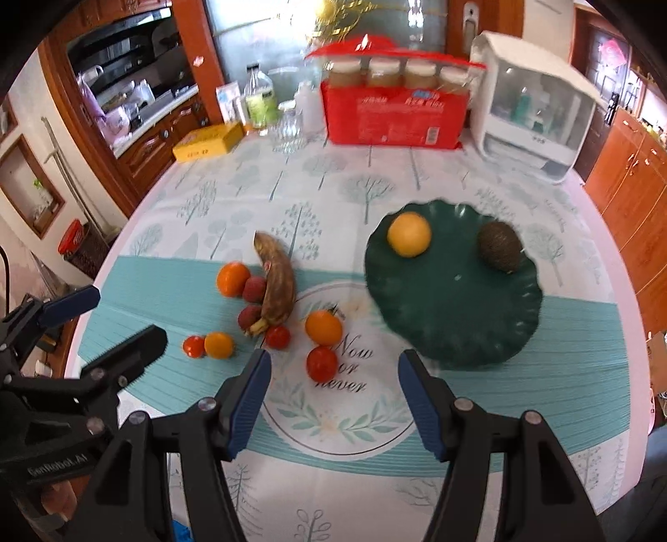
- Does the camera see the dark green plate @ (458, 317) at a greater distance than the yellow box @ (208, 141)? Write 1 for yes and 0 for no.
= 0
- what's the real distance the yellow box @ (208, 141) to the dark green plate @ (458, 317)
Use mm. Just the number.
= 645
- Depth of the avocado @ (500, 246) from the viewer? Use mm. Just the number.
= 265
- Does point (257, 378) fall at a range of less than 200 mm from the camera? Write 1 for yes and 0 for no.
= 1
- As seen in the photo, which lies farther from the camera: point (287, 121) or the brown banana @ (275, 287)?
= point (287, 121)
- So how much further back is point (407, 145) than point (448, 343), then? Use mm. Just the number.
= 215
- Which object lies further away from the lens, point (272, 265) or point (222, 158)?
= point (222, 158)
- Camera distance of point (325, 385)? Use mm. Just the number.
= 255
